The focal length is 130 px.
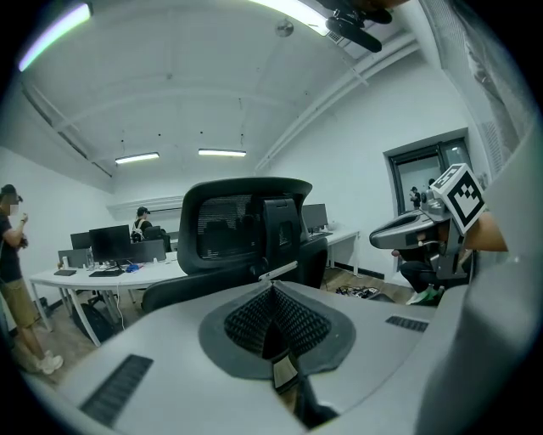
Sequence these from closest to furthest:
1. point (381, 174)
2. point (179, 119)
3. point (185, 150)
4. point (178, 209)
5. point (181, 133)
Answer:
point (381, 174), point (179, 119), point (181, 133), point (185, 150), point (178, 209)

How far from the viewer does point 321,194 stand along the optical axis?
2.424 m

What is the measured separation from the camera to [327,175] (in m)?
2.232

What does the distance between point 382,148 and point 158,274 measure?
9.532 ft

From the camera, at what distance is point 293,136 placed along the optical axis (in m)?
2.663

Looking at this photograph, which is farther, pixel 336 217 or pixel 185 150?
pixel 185 150

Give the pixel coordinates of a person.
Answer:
[13, 273]

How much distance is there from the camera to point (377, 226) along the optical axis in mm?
1524

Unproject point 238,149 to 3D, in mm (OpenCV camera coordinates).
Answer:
(-1015, -2230, 3754)

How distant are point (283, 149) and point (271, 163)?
30.17 inches

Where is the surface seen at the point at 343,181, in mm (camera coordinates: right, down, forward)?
(1237, -635, 1969)

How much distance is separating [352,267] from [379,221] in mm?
911

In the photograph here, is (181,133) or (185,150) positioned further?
(185,150)

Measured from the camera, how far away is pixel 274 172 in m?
3.883

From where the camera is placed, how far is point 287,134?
260.8 cm

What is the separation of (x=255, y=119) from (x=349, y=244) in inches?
132.81

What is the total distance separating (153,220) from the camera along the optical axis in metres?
3.426

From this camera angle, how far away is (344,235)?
1553 mm
